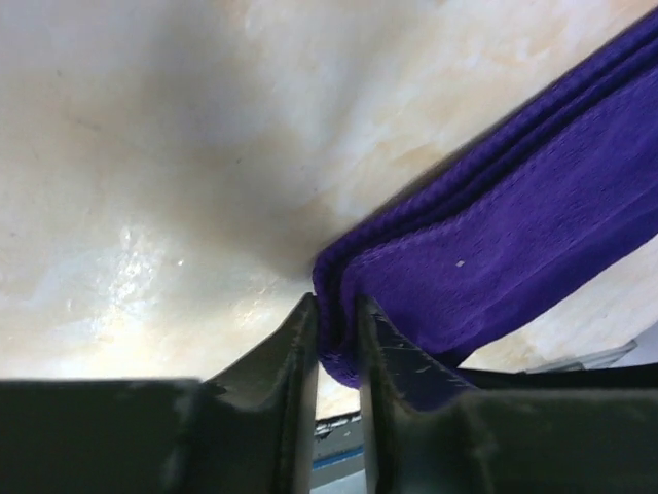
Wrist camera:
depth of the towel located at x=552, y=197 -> Approximately 160 mm
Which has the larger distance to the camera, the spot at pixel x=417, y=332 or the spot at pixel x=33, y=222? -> The spot at pixel x=417, y=332
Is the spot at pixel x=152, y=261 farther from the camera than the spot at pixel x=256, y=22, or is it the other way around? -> The spot at pixel x=152, y=261
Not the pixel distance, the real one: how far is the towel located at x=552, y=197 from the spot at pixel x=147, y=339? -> Approximately 147 mm
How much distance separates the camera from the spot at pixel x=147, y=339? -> Approximately 137 mm
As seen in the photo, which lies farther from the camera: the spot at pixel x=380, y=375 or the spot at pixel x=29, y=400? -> The spot at pixel x=380, y=375
